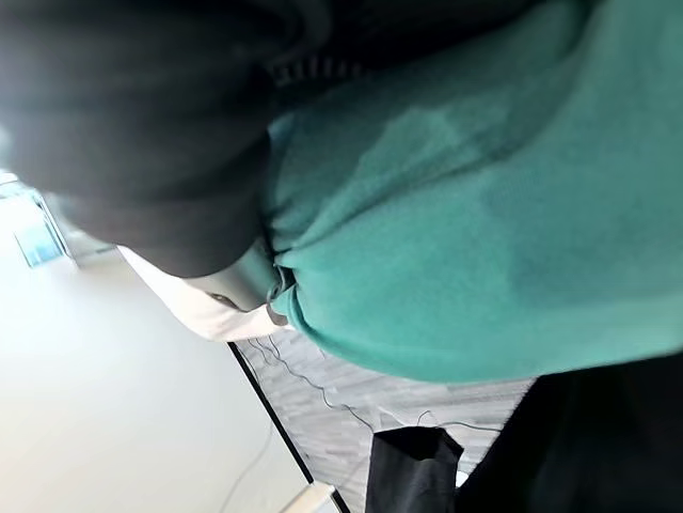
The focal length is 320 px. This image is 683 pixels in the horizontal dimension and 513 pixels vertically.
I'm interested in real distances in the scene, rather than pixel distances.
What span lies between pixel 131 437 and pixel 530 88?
2.10 metres

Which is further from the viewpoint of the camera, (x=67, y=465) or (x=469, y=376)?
(x=67, y=465)

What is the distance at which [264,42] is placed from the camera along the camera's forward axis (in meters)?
0.06

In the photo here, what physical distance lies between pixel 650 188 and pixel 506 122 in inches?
1.67

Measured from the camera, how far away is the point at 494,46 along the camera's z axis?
0.312ft

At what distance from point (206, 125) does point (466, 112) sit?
0.08 m

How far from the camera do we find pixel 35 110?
5.5 centimetres

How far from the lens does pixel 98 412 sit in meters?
1.61

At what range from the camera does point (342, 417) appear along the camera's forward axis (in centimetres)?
153.3

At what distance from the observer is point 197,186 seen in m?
0.07

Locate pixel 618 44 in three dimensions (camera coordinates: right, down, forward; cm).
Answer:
(5.6, -4.4, 6.2)

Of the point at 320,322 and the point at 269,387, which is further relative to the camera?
the point at 269,387

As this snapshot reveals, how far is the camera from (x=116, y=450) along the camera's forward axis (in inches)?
62.63

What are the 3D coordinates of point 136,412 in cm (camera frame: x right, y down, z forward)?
(-103.5, 75.1, 169.2)

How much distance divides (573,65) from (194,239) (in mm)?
115

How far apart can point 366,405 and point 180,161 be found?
1.45 metres

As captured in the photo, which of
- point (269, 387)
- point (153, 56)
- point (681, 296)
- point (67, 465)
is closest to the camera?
point (153, 56)

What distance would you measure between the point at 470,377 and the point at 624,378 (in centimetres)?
11.1

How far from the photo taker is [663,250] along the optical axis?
96 millimetres

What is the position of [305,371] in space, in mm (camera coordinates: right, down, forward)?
(-142, 533, 1681)

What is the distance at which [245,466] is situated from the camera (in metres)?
1.88

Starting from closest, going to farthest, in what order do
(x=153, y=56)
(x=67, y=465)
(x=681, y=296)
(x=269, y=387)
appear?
(x=153, y=56) < (x=681, y=296) < (x=67, y=465) < (x=269, y=387)

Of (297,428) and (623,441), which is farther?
(297,428)
